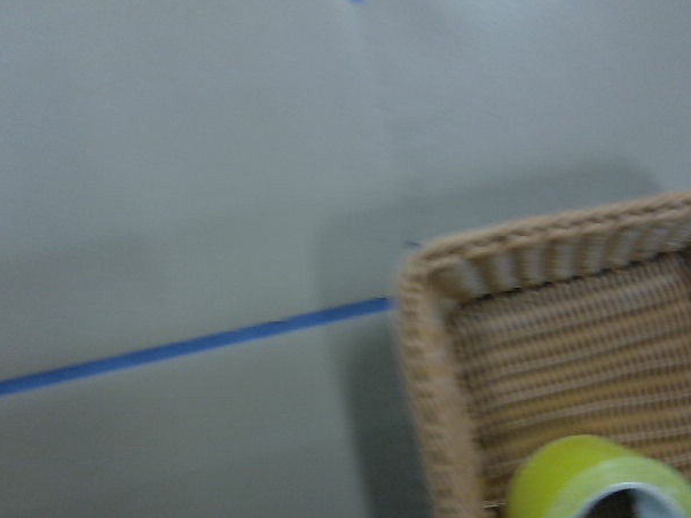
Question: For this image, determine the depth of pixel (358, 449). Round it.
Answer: about 0.32 m

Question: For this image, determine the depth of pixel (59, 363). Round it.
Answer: about 0.33 m

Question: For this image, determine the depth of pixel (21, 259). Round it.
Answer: about 0.33 m

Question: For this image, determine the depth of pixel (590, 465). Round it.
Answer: about 0.28 m

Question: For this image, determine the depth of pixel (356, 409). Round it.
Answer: about 0.33 m

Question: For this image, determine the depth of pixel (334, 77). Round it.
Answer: about 0.34 m

